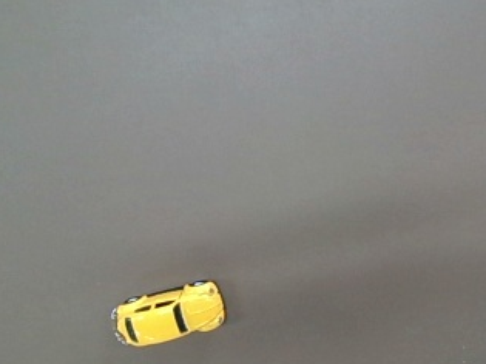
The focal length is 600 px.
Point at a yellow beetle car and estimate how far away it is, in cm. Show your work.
Location: (168, 313)
Endpoints: (116, 328), (222, 301)
Span in pixels = √((222 − 116)² + (328 − 301)²) = 109 px
Real span ≈ 10.7 cm
Depth = focal length × real span / span in pixels = 600 × 10.7 / 109 = 58.9 cm
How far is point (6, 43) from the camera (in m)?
0.559
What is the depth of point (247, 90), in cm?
56.6
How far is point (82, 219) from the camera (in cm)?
58.8
